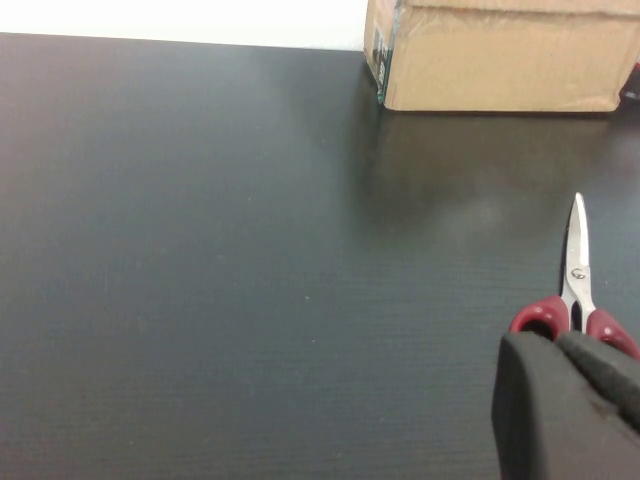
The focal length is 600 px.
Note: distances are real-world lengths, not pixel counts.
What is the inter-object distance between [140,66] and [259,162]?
0.623 feet

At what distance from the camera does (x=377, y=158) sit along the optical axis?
43.6 cm

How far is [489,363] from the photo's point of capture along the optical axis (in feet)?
0.968

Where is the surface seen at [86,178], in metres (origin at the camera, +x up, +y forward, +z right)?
(0.046, 0.402, -0.152)

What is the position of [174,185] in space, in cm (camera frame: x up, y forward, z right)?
(4.1, 39.9, -9.4)

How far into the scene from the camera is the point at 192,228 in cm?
36.6

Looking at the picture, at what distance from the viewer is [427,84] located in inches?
18.78

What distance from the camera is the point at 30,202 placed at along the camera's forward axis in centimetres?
37.9

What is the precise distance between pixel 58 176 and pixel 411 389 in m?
0.271

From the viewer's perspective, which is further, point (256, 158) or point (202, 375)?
point (256, 158)

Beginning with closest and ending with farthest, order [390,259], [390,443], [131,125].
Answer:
[390,443]
[390,259]
[131,125]

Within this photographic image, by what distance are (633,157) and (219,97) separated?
323 millimetres

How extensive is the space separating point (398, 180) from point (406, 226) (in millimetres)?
52

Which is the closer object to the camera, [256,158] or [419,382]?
[419,382]

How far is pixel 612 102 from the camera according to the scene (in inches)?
19.40

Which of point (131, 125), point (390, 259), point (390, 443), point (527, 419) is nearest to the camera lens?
point (527, 419)

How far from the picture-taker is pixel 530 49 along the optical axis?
0.459 m

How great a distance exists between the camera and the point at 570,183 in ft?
1.379

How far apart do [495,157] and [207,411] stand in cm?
28.6

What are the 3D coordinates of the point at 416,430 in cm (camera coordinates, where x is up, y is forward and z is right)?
(-8.0, 26.5, 4.4)

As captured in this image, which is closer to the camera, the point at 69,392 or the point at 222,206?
the point at 69,392

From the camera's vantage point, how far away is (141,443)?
256 millimetres

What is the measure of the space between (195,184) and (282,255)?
9.2 cm
